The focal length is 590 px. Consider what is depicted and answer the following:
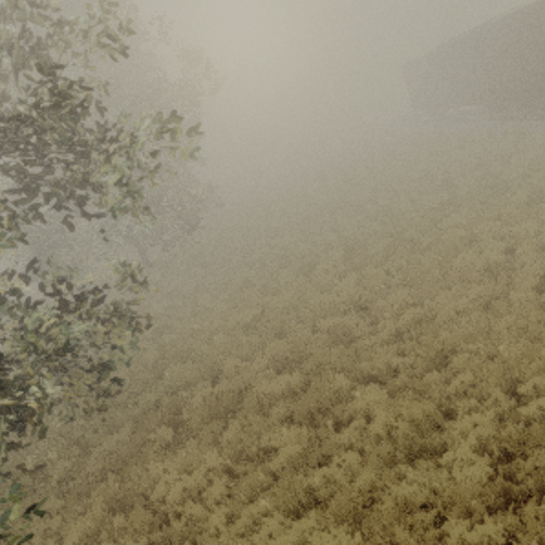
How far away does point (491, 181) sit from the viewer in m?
19.8

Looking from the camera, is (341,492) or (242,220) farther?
(242,220)

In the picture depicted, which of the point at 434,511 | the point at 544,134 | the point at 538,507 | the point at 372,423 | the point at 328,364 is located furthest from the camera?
the point at 544,134

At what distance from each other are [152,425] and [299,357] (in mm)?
3182

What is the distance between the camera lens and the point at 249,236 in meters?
29.3

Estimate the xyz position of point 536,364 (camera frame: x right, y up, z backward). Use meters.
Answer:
(3.73, -1.30, -7.68)

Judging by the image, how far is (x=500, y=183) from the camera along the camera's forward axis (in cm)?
1847

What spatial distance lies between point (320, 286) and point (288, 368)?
4761 millimetres

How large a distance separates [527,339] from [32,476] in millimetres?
9593

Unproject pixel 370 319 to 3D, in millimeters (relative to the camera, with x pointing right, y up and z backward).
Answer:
(2191, -1053, -12653)

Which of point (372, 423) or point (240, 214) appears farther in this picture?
point (240, 214)

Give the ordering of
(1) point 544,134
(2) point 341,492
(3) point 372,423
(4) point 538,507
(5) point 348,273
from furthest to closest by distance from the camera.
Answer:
(1) point 544,134
(5) point 348,273
(3) point 372,423
(2) point 341,492
(4) point 538,507

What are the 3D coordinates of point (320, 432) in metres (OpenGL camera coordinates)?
(0.79, -2.56, -9.10)

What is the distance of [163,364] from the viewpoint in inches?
614

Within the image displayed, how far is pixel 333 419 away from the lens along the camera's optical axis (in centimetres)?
957

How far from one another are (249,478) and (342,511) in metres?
2.04

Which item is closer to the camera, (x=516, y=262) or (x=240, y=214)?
(x=516, y=262)

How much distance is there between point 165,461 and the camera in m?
9.96

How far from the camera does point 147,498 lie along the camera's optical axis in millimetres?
10003

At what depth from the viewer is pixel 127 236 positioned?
29.9 metres

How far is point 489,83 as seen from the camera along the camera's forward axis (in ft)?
99.7

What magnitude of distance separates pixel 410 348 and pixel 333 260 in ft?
26.1
